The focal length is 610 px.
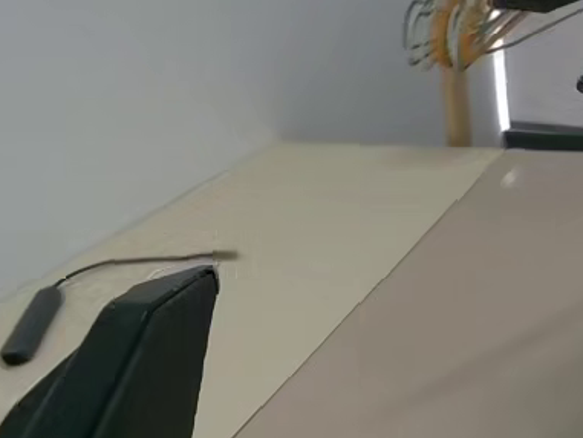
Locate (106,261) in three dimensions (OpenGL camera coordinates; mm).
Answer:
(-221, -51, -741)

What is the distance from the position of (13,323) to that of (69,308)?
60mm

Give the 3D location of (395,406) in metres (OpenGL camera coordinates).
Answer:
(0.067, -0.122, -0.379)

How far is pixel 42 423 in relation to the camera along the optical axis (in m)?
0.064

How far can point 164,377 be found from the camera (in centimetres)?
7.9

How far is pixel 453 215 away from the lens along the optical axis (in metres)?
0.647

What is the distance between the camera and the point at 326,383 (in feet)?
1.378

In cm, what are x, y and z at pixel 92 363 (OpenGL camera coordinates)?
(-2.3, -1.7, -7.0)

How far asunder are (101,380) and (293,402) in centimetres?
36.3

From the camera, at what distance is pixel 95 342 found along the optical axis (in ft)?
0.242

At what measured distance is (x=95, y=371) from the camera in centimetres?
6.9

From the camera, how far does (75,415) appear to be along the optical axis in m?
0.064

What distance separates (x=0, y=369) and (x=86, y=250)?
7.72 inches

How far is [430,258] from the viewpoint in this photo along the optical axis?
0.568 metres

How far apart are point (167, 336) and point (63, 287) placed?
0.668 meters

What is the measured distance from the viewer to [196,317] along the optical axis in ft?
0.308

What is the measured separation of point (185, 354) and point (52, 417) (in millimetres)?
26
